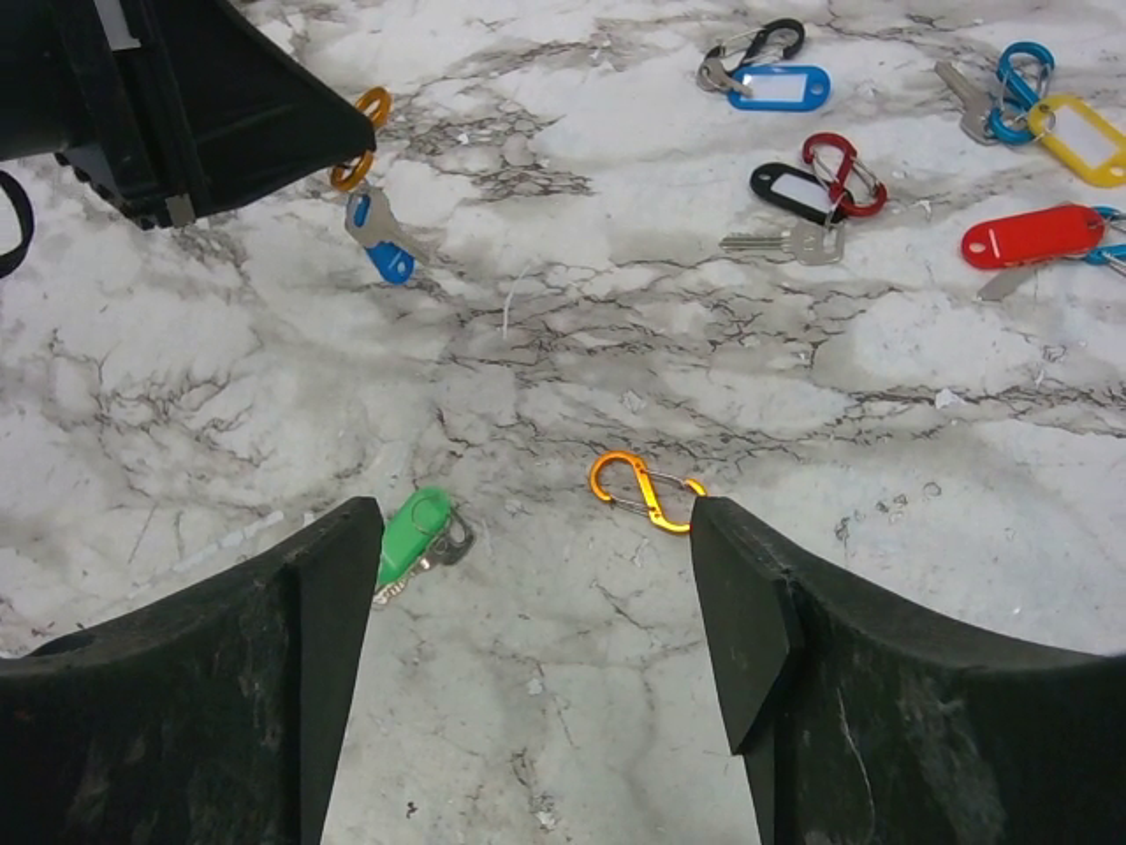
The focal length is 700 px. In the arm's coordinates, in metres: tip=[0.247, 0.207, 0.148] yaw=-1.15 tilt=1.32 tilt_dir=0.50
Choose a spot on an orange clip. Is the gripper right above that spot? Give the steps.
Orange clip: pixel (643, 490)
Going straight down, the gripper lands at: (641, 610)
Gap right in the image ≈ 0.004 m
Gap up in the image ≈ 0.046 m
Image right, in the arm's axes = (cos(yaw), sin(yaw)) = (cos(-1.15), sin(-1.15)) = (0.408, -0.913)
Image up, in the arm's axes = (-sin(yaw), cos(yaw)) = (0.913, 0.408)
Move = gap right * image right + gap up * image up = 0.004 * (0.408, -0.913) + 0.046 * (0.913, 0.408) = (0.044, 0.015) m
Target = tip + move = (0.247, 0.207) + (0.044, 0.015) = (0.291, 0.222) m
Distance to move = sqrt(0.044^2 + 0.015^2) = 0.046 m
Lined up (within 0.02 m)? 0.046 >= 0.02, so no
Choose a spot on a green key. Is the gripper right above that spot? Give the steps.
Green key: pixel (417, 529)
Going straight down, the gripper lands at: (641, 610)
Gap right in the image ≈ -0.093 m
Gap up in the image ≈ 0.039 m
Image right, in the arm's axes = (cos(yaw), sin(yaw)) = (cos(-1.15), sin(-1.15)) = (0.408, -0.913)
Image up, in the arm's axes = (-sin(yaw), cos(yaw)) = (0.913, 0.408)
Move = gap right * image right + gap up * image up = -0.093 * (0.408, -0.913) + 0.039 * (0.913, 0.408) = (-0.002, 0.101) m
Target = tip + move = (0.247, 0.207) + (-0.002, 0.101) = (0.245, 0.308) m
Distance to move = sqrt((-0.002)^2 + 0.101^2) = 0.101 m
Lined up (within 0.02 m)? 0.101 >= 0.02, so no
